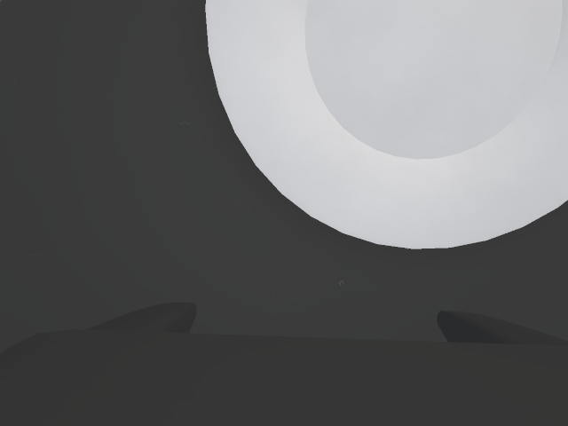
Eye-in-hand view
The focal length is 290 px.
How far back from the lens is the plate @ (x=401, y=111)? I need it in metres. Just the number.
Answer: 0.173
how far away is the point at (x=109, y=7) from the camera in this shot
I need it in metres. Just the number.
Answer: 0.168
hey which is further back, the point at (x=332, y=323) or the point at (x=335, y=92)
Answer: point at (x=332, y=323)
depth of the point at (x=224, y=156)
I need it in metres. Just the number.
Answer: 0.182
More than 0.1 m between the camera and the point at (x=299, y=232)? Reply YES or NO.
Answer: YES.
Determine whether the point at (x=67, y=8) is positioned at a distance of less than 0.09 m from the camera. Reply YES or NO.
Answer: NO.
